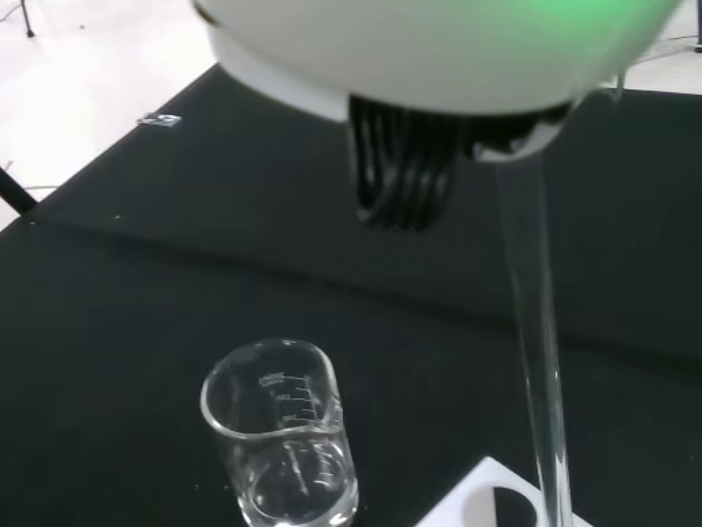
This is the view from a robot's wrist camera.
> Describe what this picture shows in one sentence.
A clear glass beaker with white markings stands on a black table near a white piece with a round hole, with a white robot part glowing green and a clear rod-like piece in the foreground.
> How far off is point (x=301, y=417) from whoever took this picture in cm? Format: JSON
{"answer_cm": 47.3}
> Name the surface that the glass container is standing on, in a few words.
A black tabletop
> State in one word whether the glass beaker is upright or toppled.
Upright
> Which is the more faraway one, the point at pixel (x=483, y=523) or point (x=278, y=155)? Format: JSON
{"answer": "point (x=278, y=155)"}
